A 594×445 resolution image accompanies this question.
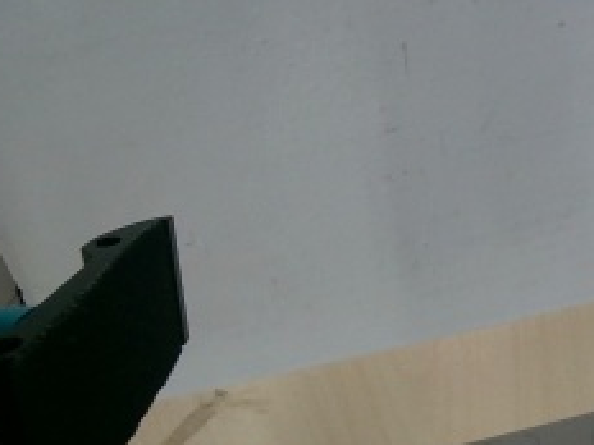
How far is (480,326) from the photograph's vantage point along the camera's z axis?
0.364m

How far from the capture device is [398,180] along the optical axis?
32.0 centimetres

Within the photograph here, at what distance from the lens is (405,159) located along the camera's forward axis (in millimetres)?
315

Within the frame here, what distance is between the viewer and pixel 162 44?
28.9 cm

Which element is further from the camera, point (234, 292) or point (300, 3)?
point (234, 292)

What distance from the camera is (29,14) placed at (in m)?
0.284

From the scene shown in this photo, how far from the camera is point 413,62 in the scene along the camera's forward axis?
291 mm

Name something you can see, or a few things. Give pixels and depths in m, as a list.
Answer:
- white sheet (416, 88): 0.297 m

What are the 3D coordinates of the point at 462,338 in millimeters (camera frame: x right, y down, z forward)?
(115, 82, 379)

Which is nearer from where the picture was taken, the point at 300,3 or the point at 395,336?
the point at 300,3

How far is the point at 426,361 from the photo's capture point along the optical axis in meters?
0.388

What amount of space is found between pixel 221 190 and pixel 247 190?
14mm

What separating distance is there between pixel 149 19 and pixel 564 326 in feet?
1.072

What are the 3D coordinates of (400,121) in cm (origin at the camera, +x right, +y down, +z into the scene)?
(5.8, -5.7, 30.5)

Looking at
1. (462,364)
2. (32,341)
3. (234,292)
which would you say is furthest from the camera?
(462,364)

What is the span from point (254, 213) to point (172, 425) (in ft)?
0.592

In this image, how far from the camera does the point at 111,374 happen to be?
0.081 meters

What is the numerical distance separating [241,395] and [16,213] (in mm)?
185
